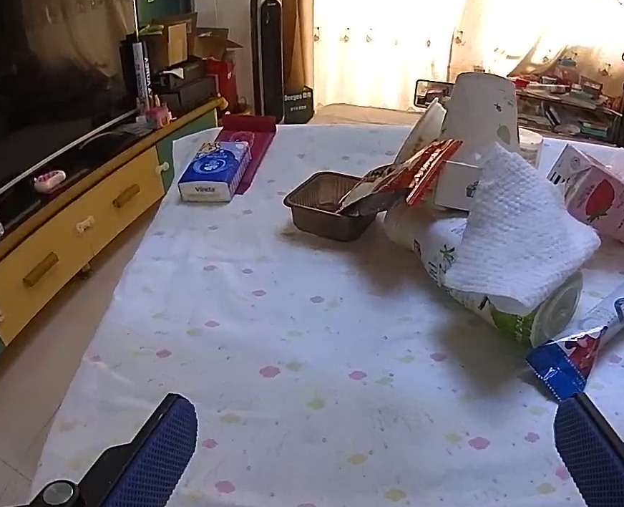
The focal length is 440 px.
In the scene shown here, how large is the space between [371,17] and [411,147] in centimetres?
264.3

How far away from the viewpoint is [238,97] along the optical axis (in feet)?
8.086

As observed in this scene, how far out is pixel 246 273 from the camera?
0.324 meters

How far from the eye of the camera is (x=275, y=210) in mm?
400

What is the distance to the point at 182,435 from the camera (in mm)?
101

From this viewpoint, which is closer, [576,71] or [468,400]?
[468,400]

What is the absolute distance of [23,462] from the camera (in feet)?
3.018

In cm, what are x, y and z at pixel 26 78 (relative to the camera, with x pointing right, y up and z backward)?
(-109.9, 66.6, -131.9)

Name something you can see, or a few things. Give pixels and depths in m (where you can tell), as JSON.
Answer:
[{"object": "white paper towel", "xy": [517, 238], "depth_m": 0.225}, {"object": "green-printed cup", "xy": [510, 310], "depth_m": 0.206}, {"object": "upturned paper cup", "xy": [481, 109], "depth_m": 0.320}, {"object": "pink strawberry milk carton", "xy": [607, 203], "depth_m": 0.293}, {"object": "foil tray", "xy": [331, 213]}, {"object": "blue-ended tube", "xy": [596, 335], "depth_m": 0.215}]

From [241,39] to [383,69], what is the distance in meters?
0.973

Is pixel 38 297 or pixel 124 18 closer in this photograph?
pixel 38 297

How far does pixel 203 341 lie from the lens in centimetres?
26.9

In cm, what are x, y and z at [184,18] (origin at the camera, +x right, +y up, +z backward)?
(-67.7, 118.8, -196.0)

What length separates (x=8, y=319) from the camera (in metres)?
1.143

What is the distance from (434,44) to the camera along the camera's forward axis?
255.9cm

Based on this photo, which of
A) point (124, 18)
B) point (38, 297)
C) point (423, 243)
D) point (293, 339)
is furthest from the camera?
point (124, 18)

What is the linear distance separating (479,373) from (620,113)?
8.928 feet

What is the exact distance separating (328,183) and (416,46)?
263.0 cm
